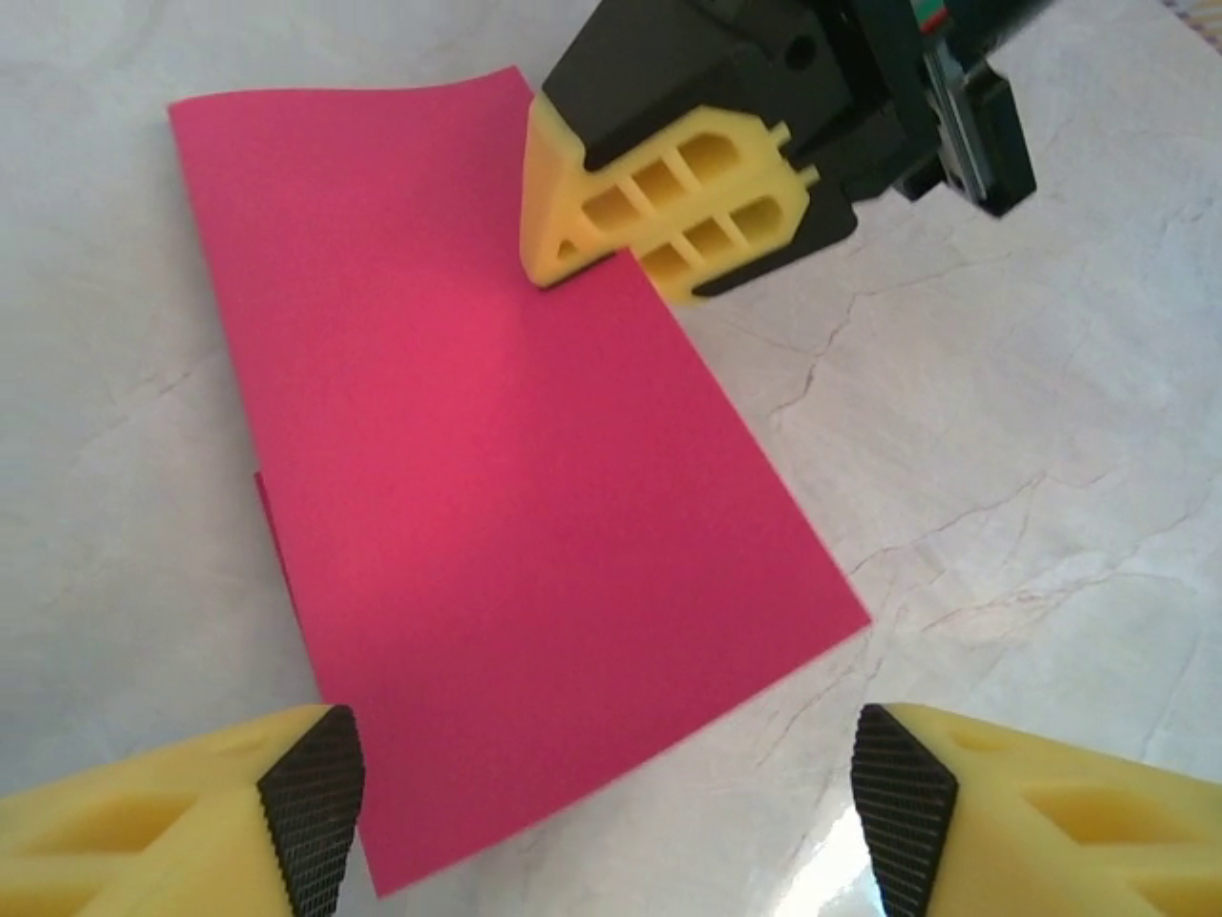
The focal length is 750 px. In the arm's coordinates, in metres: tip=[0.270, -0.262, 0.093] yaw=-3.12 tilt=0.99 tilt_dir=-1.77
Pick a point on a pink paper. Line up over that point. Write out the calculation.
Pink paper: at (554, 562)
Going straight down, the gripper lands at: (529, 780)
Offset right in the image ≈ 0.003 m
Offset up in the image ≈ 0.039 m
Image right, in the arm's axes = (cos(yaw), sin(yaw)) = (cos(-3.12), sin(-3.12)) = (-1.000, -0.022)
Image up, in the arm's axes = (-sin(yaw), cos(yaw)) = (0.022, -1.000)
Move = offset right × image right + offset up × image up = 0.003 × (-1.000, -0.022) + 0.039 × (0.022, -1.000) = (-0.002, -0.039) m
Goal = tip + move = (0.270, -0.262) + (-0.002, -0.039) = (0.268, -0.301) m
Length of the move = √((-0.002)² + (-0.039)²) = 0.039 m
Lined up already (within 0.02 m)? 0.039 ≥ 0.02, so no
